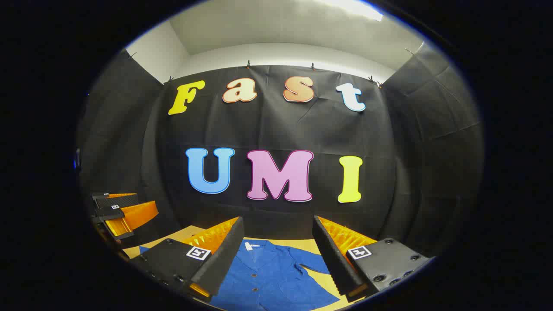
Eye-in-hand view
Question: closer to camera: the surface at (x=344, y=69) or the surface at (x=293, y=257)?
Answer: The surface at (x=293, y=257)

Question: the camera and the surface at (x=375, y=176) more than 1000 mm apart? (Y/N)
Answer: N

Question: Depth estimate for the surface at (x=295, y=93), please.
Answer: 840 mm

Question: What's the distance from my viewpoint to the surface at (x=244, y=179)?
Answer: 765 mm

